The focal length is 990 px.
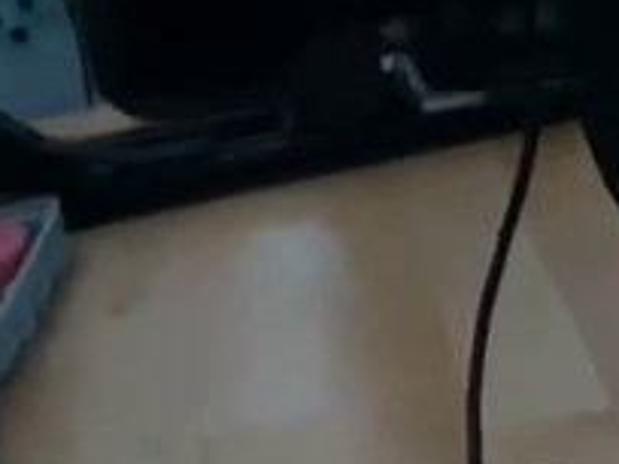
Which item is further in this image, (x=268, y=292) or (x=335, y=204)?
(x=335, y=204)

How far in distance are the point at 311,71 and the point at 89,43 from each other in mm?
42

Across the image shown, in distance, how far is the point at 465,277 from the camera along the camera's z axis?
380 mm

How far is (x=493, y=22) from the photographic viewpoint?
0.193 meters

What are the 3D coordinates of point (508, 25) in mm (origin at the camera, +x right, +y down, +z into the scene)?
(38, -40, 193)

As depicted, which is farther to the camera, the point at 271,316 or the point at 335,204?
the point at 335,204

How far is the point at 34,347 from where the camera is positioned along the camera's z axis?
0.416 metres

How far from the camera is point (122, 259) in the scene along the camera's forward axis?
0.467 m

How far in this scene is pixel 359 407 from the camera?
324 mm

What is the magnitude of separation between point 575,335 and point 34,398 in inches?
7.61

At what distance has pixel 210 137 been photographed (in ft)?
1.699

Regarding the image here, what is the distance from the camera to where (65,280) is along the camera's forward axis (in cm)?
46.2

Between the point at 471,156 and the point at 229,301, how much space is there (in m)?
0.143

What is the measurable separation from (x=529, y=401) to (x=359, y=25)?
0.143 meters

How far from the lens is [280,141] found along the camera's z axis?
50.1 centimetres

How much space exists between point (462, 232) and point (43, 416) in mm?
172

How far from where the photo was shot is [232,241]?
45.7cm

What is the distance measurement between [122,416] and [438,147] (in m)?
0.213

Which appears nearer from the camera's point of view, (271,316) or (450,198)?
(271,316)

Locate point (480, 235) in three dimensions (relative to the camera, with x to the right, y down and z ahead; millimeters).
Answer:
(71, 1, 407)

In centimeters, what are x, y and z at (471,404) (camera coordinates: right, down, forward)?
(5.1, 5.4, 30.8)
